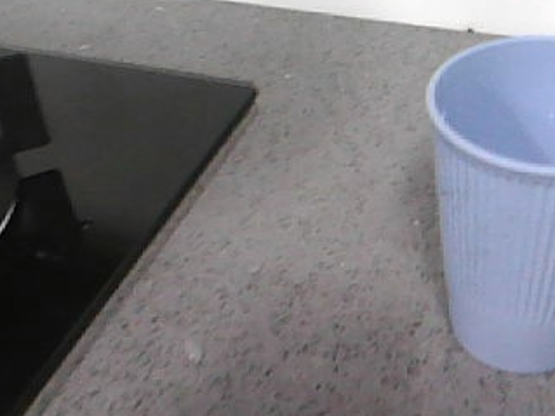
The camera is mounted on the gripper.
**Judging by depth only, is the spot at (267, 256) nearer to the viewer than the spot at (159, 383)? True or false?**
False

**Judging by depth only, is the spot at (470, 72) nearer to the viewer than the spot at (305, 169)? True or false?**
True

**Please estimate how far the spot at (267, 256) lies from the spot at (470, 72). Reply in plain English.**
Straight-line distance, the spot at (267, 256) to the spot at (470, 72): 13.5 cm.

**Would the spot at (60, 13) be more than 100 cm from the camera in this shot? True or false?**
False

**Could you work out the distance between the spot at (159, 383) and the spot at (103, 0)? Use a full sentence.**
In the real scene, the spot at (159, 383) and the spot at (103, 0) are separated by 33.5 cm, point to point.

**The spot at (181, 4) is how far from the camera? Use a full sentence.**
From the lens, the spot at (181, 4) is about 58.4 cm away.

